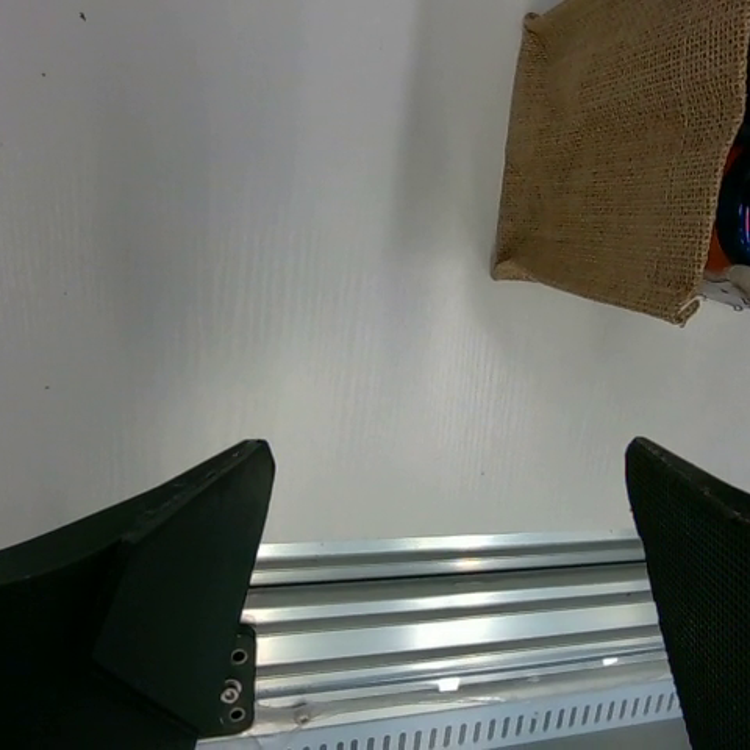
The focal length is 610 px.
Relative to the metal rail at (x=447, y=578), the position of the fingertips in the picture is higher.
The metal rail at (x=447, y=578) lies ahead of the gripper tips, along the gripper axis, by 2.9 in.
